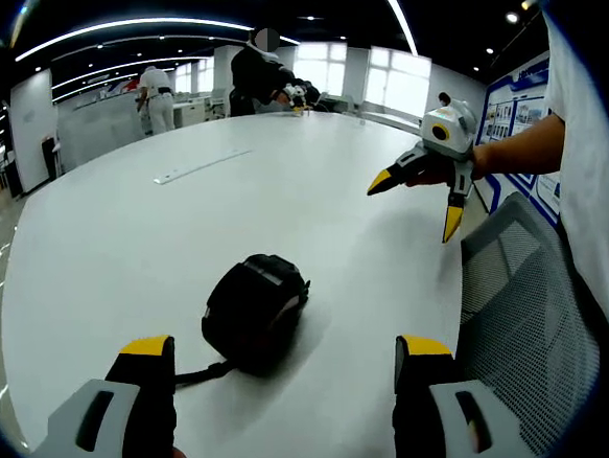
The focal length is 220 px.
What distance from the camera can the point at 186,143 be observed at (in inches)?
26.01

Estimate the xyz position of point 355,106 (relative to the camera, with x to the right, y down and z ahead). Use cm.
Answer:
(116.8, -275.1, 431.7)

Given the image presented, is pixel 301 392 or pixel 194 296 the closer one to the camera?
pixel 301 392

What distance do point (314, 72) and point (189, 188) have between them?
6.14m

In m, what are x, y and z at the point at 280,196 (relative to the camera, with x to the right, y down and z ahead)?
(-0.044, -0.060, 0.398)

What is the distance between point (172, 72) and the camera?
14.537 feet

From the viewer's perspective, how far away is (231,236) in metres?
0.29

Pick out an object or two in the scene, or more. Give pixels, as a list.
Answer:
- grey mesh chair [517, 327]

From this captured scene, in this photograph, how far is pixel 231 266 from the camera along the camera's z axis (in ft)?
0.81

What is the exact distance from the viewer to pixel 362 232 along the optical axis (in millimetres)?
335

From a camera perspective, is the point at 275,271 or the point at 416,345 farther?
the point at 275,271

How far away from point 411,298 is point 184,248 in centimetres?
29.5

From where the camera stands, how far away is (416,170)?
0.994 feet

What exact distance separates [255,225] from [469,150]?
34.2 centimetres

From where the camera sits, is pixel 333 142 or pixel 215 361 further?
pixel 333 142

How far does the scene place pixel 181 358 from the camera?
0.486 ft

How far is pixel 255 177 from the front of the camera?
1.501ft

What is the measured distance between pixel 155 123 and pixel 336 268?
2510 mm
